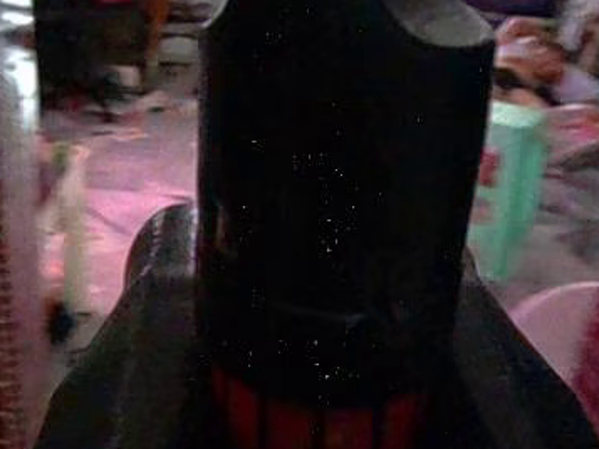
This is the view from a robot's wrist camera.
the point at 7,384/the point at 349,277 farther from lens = The point at 7,384.
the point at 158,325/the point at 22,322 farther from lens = The point at 22,322.
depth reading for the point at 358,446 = 61 millimetres.
